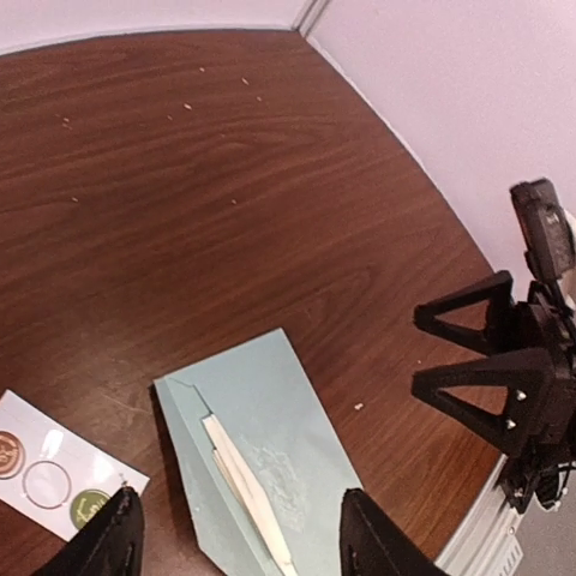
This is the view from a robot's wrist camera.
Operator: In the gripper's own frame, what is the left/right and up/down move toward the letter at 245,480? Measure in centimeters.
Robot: In the end effector's frame, pointing the fingers straight at the letter at 245,480 calls for a shift of 0.3 cm to the right and 14.7 cm down.
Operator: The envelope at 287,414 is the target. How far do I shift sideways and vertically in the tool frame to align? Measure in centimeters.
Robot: It's 3.7 cm to the right and 12.5 cm down in the gripper's frame.
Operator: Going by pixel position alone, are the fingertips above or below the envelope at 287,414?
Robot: The fingertips appear below the envelope at 287,414 in the picture.
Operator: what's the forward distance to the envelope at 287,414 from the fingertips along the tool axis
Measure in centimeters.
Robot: Approx. 18.4 cm.
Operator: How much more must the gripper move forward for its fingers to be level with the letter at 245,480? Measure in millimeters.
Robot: 134 mm or so.
